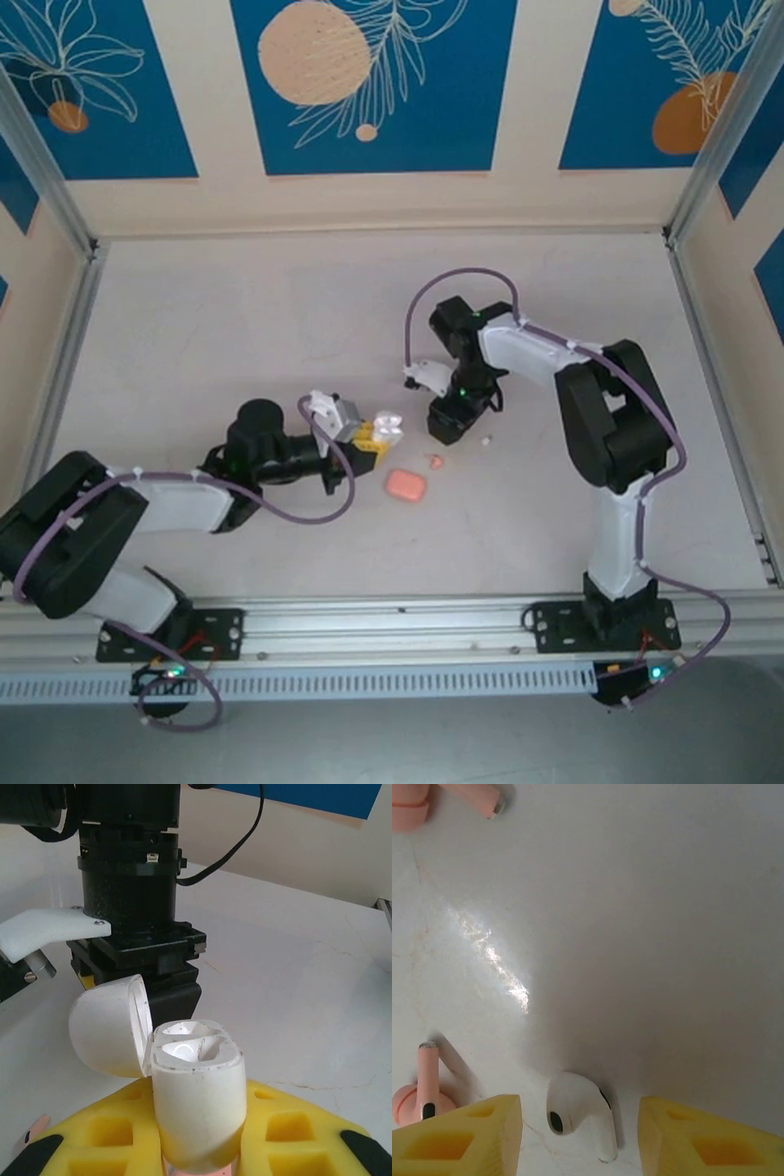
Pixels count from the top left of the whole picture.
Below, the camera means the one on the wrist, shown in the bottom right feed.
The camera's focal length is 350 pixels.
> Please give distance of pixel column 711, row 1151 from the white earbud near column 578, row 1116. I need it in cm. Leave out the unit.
3.4
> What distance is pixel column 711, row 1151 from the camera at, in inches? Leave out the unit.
2.8
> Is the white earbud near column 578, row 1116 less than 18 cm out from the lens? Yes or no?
yes
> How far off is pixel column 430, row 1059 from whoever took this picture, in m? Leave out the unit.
0.103
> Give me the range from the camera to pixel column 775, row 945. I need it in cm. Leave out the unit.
7.8
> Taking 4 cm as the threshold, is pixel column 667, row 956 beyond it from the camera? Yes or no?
yes
